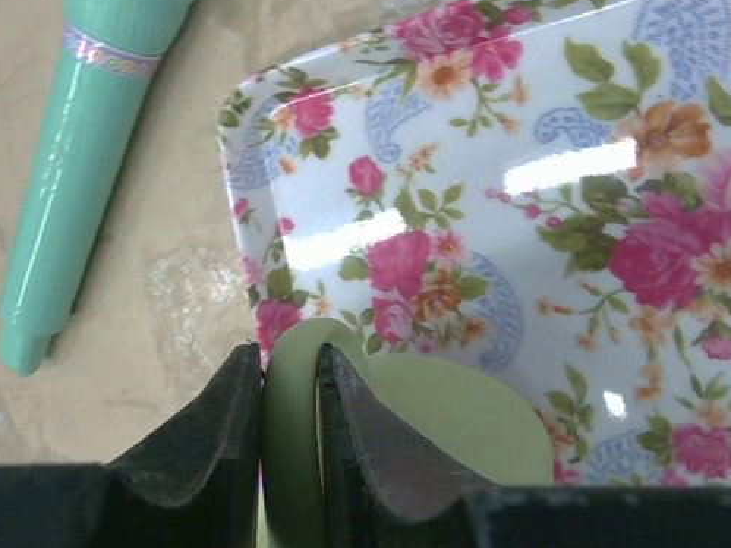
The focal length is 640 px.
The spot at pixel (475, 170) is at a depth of 8 in.
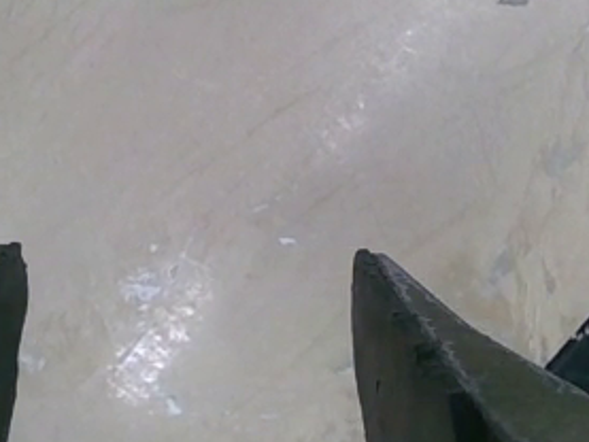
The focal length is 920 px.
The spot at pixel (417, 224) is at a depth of 17 in.
